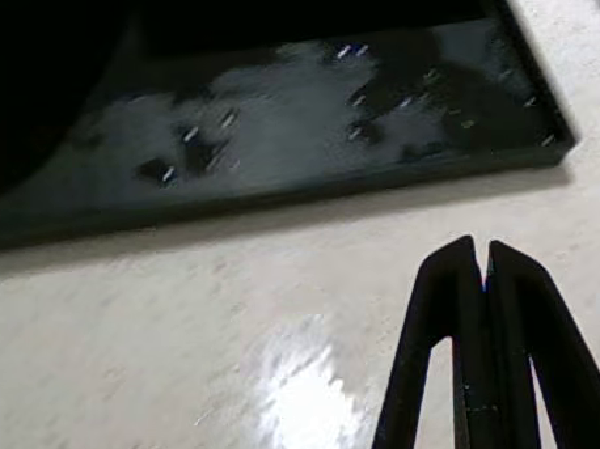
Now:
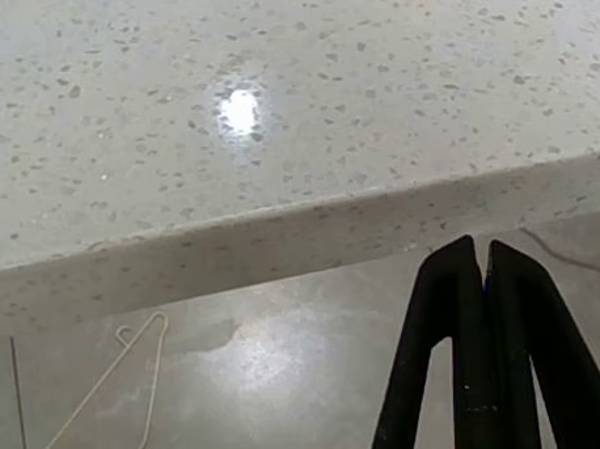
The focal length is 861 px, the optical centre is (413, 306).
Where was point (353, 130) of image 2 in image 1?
out of view
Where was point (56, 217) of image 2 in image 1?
out of view
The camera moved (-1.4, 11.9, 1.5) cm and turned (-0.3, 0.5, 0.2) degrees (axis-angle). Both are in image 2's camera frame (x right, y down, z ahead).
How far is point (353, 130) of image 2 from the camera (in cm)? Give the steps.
Match in image 1: out of view, so can't triangulate
Depth: about 28.5 cm
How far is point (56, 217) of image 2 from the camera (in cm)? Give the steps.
Match in image 1: out of view, so can't triangulate
Depth: about 25.5 cm
